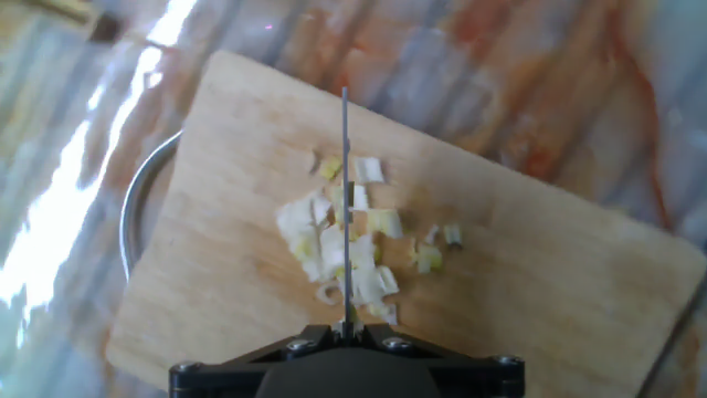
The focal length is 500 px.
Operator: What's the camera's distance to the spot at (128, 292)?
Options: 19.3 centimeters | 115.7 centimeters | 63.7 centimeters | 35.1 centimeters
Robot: 35.1 centimeters
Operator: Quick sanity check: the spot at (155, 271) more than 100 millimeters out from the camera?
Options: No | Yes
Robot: Yes
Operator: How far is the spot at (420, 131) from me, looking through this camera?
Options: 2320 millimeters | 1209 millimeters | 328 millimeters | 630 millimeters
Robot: 328 millimeters
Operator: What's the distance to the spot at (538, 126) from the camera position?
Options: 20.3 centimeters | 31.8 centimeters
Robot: 31.8 centimeters
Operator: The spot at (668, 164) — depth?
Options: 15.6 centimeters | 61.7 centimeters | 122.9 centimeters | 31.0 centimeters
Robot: 31.0 centimeters
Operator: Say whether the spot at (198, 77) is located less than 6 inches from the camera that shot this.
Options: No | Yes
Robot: No
